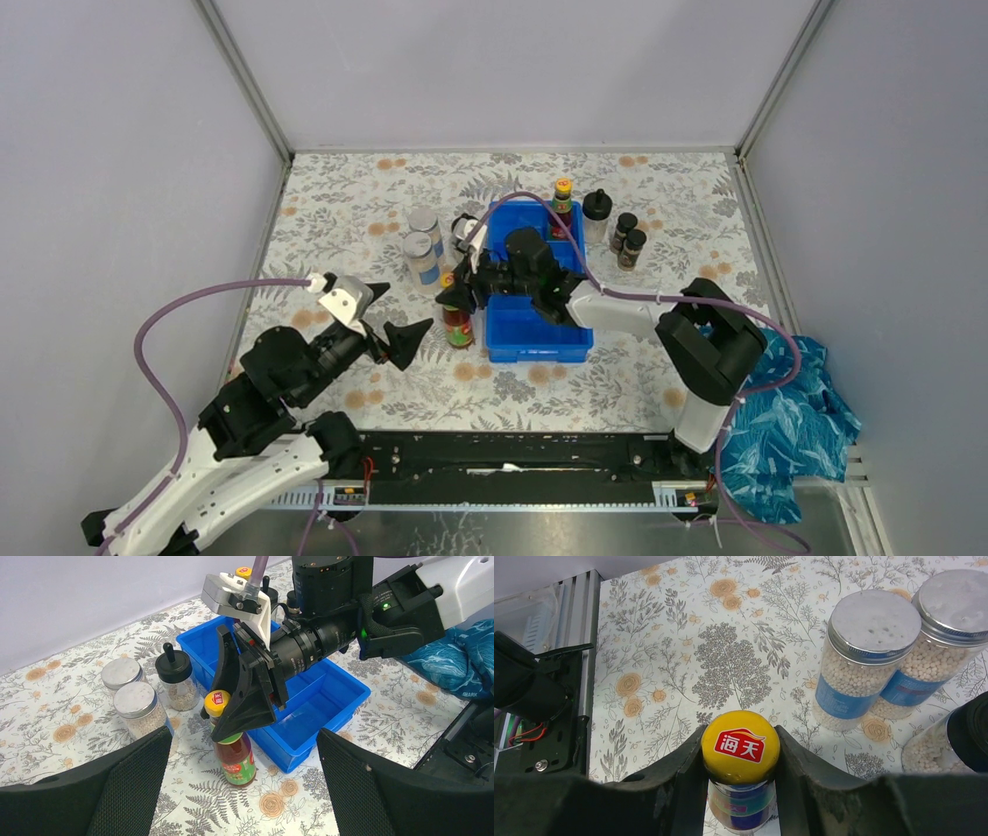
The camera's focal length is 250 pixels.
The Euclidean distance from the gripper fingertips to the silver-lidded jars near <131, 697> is 9.8in.
